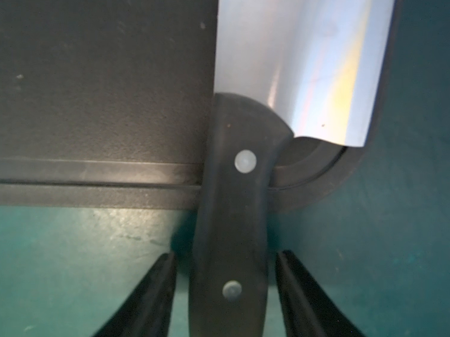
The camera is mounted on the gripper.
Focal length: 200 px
> Am I, at my fingertips, closer than 70 mm to the knife at [301, 60]? (Y/N)
N
> Am I, at my fingertips, closer than 55 mm to the cutting board at [75, 76]? (Y/N)
N
